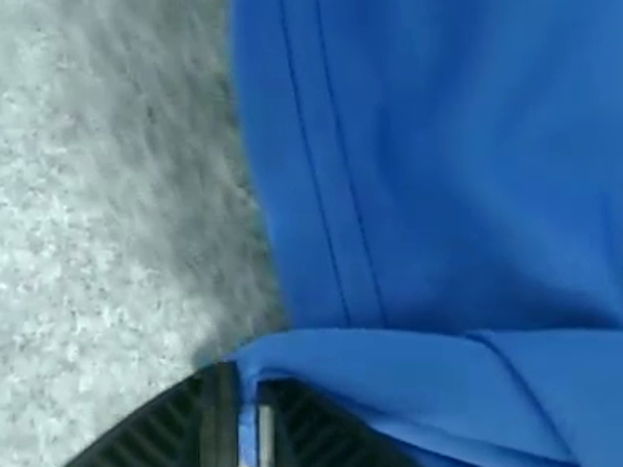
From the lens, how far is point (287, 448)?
11.1 centimetres

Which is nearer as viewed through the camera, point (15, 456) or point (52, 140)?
point (52, 140)

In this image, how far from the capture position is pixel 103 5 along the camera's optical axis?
0.115 meters

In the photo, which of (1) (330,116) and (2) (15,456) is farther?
(2) (15,456)

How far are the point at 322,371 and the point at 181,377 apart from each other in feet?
0.099

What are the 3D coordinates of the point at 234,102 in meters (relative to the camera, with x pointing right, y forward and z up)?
(-0.013, 0.121, 0.022)

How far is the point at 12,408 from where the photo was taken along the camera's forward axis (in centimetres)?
13.9

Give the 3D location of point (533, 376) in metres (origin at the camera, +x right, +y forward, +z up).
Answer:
(0.038, 0.125, -0.024)

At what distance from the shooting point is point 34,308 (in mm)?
133

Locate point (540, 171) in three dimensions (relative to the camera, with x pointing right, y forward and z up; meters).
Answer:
(0.037, 0.119, 0.010)

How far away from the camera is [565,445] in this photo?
127 mm

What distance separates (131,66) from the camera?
0.118 meters

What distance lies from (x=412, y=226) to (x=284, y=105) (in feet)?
0.097

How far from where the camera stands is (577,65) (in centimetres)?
11.3

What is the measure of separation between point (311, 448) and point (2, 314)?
65 millimetres

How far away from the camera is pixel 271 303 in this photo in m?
0.133

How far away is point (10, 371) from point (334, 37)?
87 millimetres

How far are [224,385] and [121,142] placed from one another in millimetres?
46

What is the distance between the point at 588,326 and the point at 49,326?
0.098 meters

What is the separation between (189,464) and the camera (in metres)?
0.107
